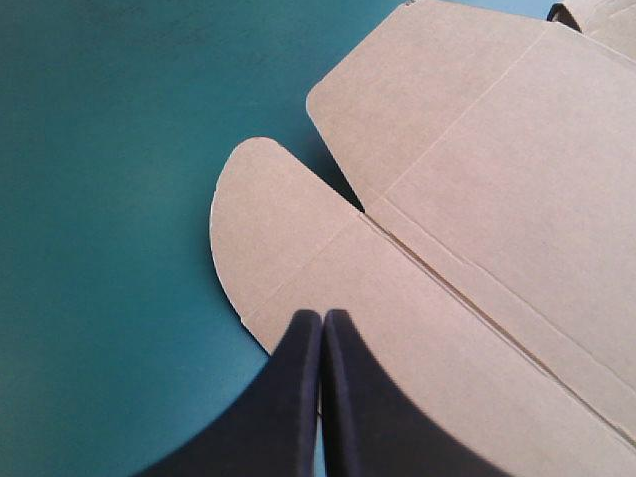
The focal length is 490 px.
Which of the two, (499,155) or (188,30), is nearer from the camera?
(499,155)

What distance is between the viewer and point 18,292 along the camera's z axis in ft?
0.970

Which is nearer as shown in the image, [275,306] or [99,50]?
[275,306]

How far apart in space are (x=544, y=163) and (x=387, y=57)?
132 millimetres

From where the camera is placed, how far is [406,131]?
0.326 meters

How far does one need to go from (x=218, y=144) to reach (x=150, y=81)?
9.3cm

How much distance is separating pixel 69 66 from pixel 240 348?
0.957 feet

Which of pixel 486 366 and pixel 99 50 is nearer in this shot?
pixel 486 366

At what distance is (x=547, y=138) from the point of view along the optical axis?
11.91 inches

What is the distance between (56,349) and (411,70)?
283 millimetres

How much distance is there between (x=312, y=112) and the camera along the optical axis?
0.351m

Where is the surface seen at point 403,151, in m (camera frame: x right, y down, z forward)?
(0.056, -0.057, 0.322)

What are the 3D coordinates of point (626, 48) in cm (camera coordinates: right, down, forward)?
(21.5, -13.3, 34.2)

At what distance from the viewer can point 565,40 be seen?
12.69 inches

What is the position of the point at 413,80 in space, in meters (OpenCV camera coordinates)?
(0.066, -0.109, 0.338)

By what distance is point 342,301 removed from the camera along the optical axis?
0.293 meters

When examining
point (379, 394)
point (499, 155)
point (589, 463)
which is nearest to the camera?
point (379, 394)

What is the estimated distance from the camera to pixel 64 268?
1.000 ft

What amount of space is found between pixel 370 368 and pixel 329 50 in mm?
393

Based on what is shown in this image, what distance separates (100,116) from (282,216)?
173mm

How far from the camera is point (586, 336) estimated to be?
0.865 feet

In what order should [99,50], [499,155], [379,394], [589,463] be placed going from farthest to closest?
[99,50], [499,155], [589,463], [379,394]

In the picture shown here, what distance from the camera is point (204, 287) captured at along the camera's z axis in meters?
0.303
